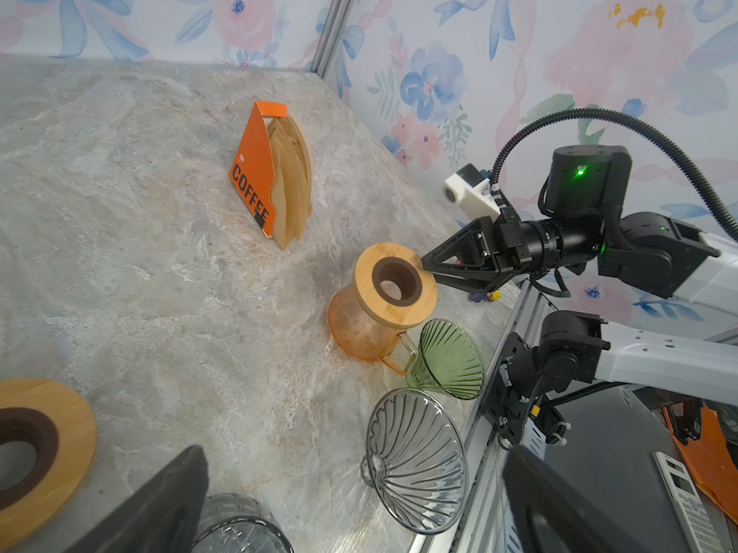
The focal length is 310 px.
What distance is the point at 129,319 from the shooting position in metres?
0.29

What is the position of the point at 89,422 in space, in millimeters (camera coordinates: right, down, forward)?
(-210, 102, 223)

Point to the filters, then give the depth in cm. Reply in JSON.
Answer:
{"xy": [291, 177], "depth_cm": 39.6}

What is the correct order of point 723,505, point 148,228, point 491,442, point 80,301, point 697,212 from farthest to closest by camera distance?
point 723,505
point 697,212
point 491,442
point 148,228
point 80,301

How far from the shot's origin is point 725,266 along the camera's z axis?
290 millimetres

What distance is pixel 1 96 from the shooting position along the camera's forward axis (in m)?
0.35

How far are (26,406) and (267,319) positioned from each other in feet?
0.66

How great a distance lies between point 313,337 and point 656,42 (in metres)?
0.67

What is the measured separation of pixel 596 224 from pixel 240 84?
63.4 cm

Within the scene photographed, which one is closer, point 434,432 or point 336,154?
point 434,432

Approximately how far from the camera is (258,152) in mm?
399

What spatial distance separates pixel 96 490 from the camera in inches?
8.79

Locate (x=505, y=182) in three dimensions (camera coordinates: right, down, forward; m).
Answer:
(0.302, -0.195, 0.702)

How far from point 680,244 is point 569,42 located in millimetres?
443

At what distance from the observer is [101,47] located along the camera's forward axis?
0.47m

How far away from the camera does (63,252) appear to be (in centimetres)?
29.7

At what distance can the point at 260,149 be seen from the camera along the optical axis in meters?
0.39

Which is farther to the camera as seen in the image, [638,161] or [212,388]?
[638,161]
